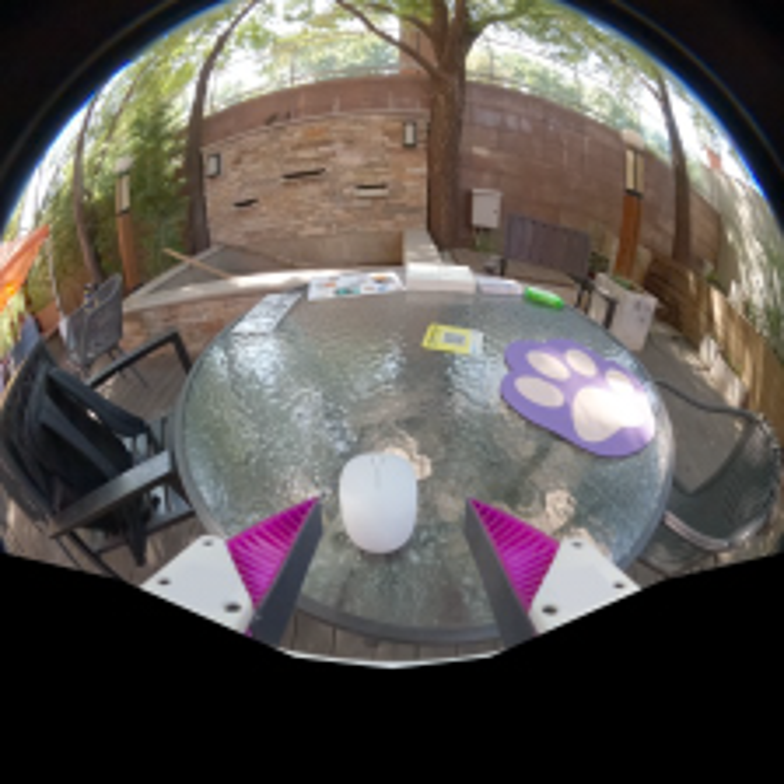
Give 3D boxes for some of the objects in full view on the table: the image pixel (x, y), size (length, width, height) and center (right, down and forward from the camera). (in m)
- white computer mouse: [379, 491]; [0.088, 0.059, 0.030]; [-0.011, 0.090, 0.240] m

